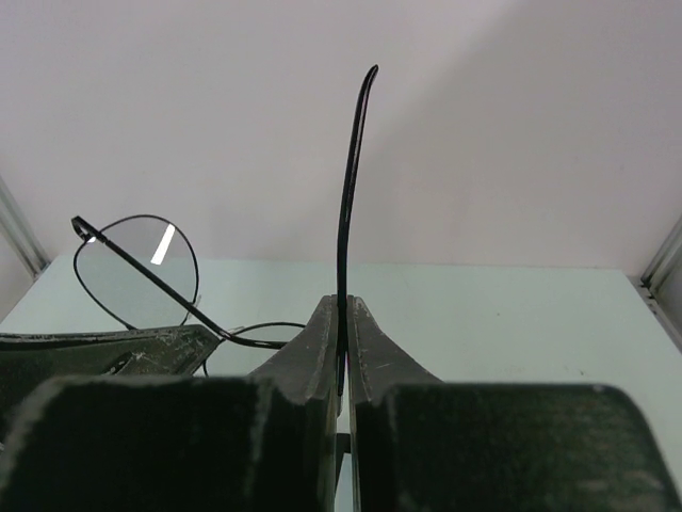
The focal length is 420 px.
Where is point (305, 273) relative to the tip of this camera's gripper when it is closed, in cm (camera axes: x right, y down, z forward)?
(-7.4, 1.0, 62.6)

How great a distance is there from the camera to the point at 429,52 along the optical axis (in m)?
0.558

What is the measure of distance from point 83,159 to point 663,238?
3.327 feet

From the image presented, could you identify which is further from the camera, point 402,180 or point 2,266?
point 2,266

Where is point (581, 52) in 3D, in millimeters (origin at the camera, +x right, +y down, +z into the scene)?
(316, -276, 553)

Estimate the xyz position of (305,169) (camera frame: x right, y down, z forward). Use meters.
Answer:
(-0.066, -0.145, 0.676)

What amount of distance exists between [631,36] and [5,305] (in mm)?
1077

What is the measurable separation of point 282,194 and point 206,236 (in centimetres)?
17.7

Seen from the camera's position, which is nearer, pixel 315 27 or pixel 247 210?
pixel 315 27

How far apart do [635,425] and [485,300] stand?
0.730 meters

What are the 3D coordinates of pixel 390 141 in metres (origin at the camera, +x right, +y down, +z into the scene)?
(0.069, -0.181, 0.641)

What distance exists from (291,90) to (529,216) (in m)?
0.449

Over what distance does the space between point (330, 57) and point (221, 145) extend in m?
0.219

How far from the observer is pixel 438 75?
0.577m

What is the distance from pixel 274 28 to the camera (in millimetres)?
544

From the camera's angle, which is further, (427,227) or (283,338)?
(427,227)

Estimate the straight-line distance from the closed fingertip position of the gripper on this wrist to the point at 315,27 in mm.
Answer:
508

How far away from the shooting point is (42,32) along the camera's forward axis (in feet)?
1.818

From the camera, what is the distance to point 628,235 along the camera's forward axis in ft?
2.435

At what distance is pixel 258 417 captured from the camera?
33 millimetres

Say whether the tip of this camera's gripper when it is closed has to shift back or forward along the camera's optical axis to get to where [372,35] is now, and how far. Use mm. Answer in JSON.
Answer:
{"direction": "forward", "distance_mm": 398}

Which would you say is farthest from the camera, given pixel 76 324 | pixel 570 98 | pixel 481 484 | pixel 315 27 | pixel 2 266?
pixel 2 266

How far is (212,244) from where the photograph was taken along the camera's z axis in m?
0.782

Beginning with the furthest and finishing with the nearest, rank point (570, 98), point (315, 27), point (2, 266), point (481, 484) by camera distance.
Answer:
point (2, 266) → point (570, 98) → point (315, 27) → point (481, 484)

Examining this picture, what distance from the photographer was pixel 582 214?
0.718 metres

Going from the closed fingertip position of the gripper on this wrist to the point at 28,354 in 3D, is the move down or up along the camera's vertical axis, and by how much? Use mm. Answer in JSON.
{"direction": "down", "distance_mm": 19}

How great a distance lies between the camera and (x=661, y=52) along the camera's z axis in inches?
21.66
